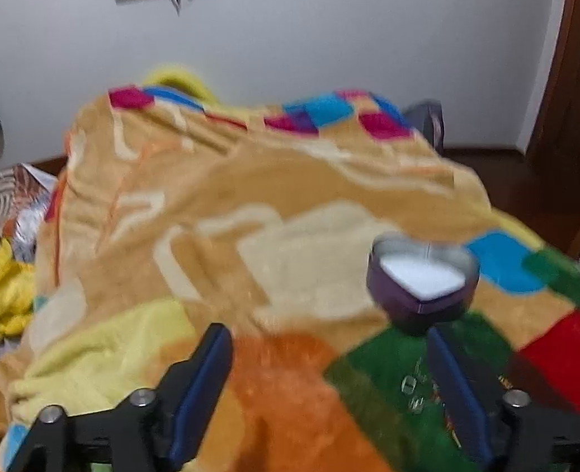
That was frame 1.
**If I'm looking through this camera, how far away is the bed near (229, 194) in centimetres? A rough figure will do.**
39 cm

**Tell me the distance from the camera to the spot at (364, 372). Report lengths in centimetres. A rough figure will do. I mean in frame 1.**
23 cm

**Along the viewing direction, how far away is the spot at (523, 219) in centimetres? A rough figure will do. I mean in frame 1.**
140 cm

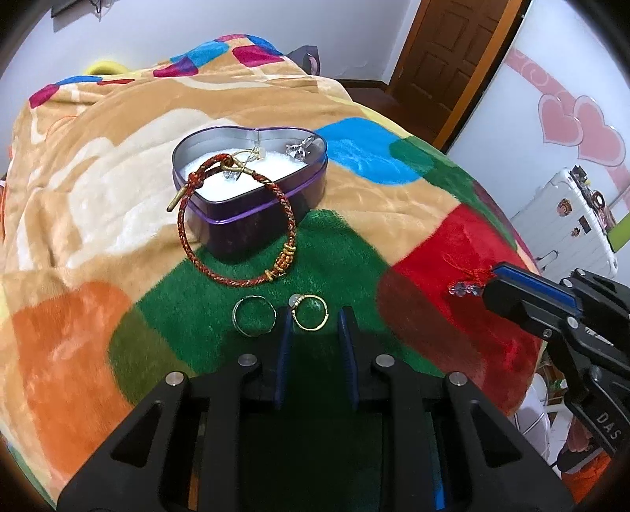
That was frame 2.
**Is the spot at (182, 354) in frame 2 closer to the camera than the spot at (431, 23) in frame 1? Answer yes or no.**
Yes

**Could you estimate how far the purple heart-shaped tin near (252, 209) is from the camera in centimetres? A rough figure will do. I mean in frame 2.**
11 cm

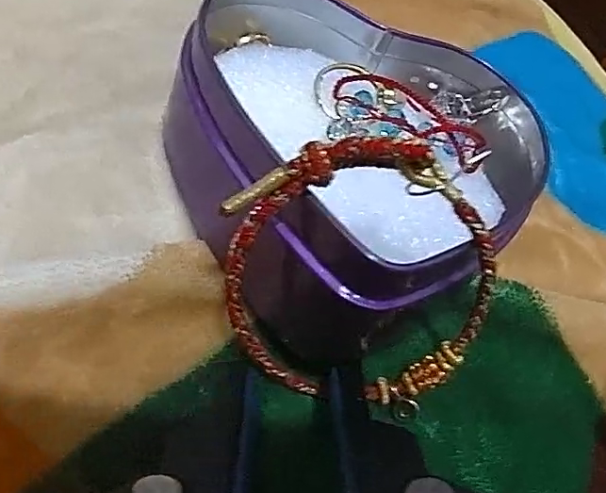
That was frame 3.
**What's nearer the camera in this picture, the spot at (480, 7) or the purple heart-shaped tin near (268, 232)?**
The purple heart-shaped tin near (268, 232)

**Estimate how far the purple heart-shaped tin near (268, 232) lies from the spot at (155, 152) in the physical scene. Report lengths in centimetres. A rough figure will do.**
5 cm

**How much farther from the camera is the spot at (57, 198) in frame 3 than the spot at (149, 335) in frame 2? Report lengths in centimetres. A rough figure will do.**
3 cm

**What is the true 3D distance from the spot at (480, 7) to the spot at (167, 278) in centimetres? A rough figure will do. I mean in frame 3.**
19 cm

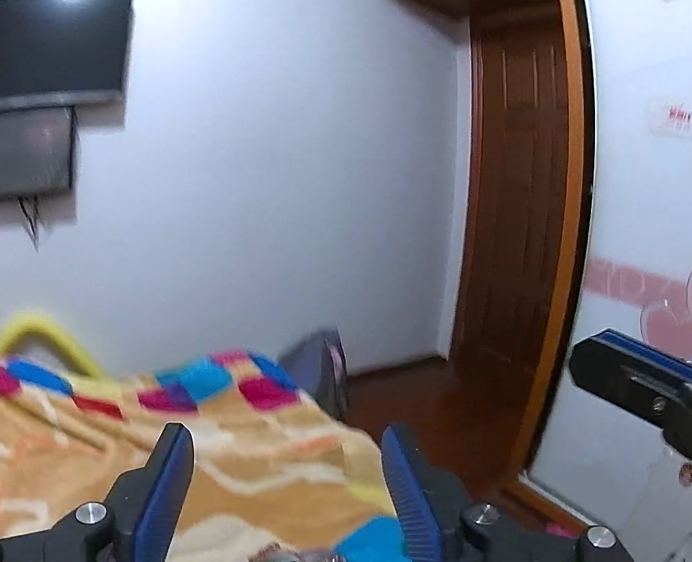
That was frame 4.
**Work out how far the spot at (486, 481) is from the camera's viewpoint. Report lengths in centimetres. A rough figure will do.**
142 cm

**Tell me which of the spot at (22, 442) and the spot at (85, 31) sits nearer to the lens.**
The spot at (22, 442)

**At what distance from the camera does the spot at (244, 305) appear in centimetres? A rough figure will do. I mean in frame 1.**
28 cm

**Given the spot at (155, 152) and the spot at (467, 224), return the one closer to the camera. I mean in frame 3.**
The spot at (467, 224)

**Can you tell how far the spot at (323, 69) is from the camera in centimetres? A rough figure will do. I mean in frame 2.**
137 cm

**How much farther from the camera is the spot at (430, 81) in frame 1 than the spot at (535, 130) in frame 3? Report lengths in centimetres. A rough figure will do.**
136 cm

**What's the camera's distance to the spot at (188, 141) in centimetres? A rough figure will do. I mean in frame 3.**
13 cm

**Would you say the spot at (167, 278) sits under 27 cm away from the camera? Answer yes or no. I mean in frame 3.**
Yes

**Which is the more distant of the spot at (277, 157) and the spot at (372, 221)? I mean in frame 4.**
The spot at (372, 221)

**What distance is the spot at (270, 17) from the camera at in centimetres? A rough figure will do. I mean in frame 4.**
146 cm

